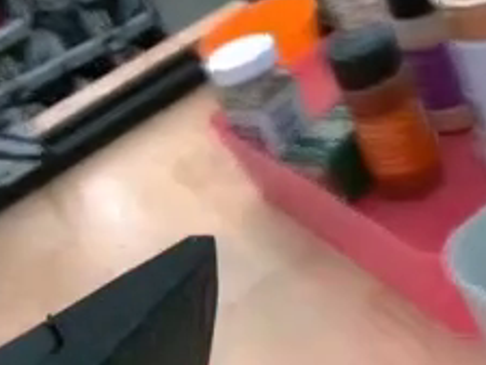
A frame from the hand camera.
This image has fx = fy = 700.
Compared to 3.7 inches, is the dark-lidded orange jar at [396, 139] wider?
No
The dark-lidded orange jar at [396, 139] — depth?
It's about 41.8 centimeters away.
